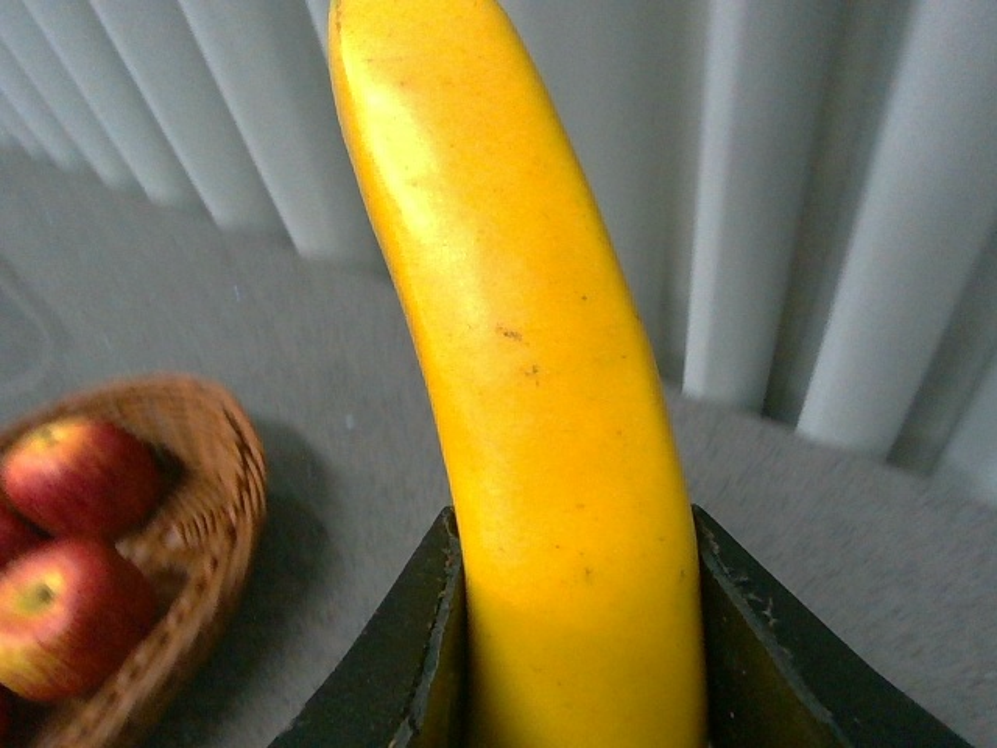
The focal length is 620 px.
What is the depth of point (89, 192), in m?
0.808
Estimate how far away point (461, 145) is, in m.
0.083
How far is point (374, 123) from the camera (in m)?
0.087
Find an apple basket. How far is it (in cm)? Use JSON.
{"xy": [189, 516], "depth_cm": 38.4}
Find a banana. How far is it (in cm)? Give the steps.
Location: (530, 405)
Endpoints: (428, 392), (648, 346)
Span in the image = sqrt((648 - 428)^2 + (392 - 346)^2) = 225 px
Physical span ≈ 3.0 cm
Distance = focal length * physical span / span in the image = 620 * 3.0 / 225 = 8.3 cm
